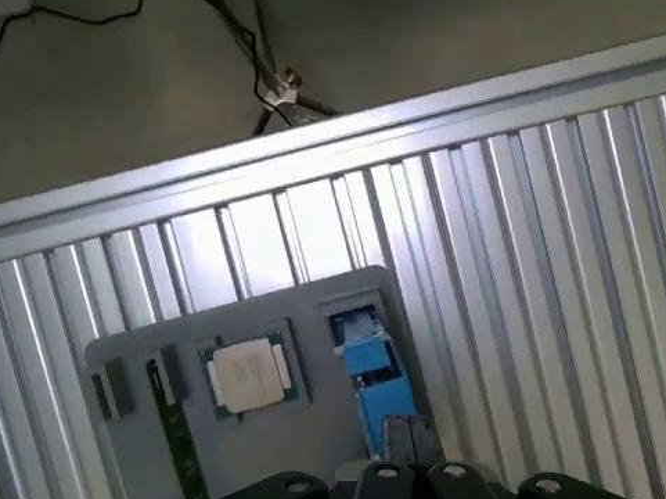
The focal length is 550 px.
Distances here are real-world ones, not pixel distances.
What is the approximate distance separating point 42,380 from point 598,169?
15.58 inches

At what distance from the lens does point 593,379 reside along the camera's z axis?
1.153ft

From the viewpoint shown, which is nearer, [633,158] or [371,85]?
[633,158]

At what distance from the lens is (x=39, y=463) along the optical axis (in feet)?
1.216

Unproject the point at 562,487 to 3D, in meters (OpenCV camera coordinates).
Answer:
(0.043, 0.045, 0.098)

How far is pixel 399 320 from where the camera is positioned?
1.170ft

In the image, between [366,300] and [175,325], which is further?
[175,325]

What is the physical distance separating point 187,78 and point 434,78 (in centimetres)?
53.2

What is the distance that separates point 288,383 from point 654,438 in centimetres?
24.9

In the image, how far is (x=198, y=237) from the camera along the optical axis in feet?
1.197

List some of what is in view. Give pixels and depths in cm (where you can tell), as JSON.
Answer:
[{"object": "CPU chip", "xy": [251, 376], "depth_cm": 34.2}, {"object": "grey tray", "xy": [316, 315]}, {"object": "disk", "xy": [367, 361], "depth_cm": 19.8}]

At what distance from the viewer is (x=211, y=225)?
14.35 inches

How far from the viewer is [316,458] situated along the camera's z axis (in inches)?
13.99

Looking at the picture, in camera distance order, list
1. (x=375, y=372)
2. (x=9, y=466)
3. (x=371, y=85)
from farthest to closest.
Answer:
(x=371, y=85)
(x=9, y=466)
(x=375, y=372)

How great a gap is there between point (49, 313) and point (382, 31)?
39.39 inches

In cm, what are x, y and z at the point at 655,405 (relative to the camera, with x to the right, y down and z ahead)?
(21.7, 10.5, 34.9)

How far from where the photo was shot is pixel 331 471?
355mm

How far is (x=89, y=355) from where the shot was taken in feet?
1.192
